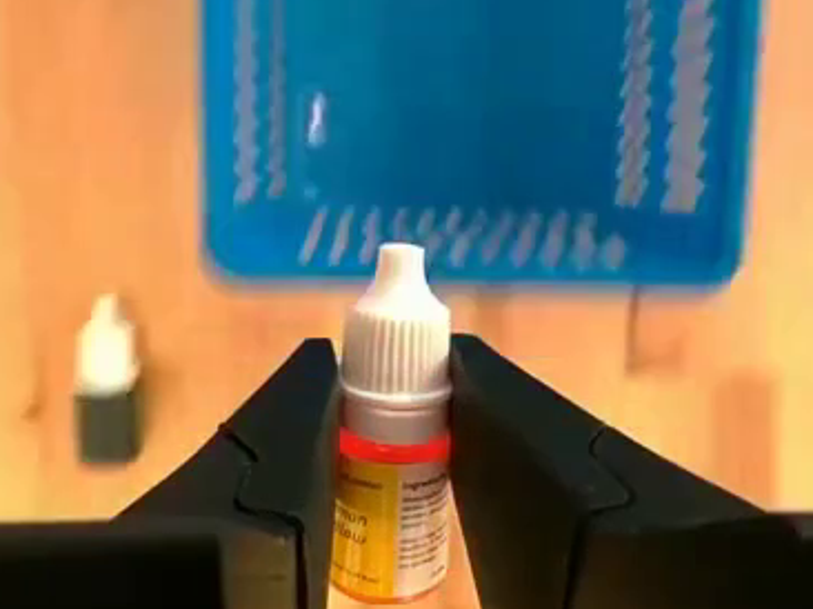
How far is the small bottle located at (392, 478) from where the picture was taken?
a: 5.3 in b: 3.7 in
b
I'd like the real length of the white cap located at (105, 336), please.
a: 2.2 in b: 8.6 in c: 1.1 in d: 4.3 in
c
check: width of the white cap located at (105, 336) < 1.2 in?
a: Yes b: No
a
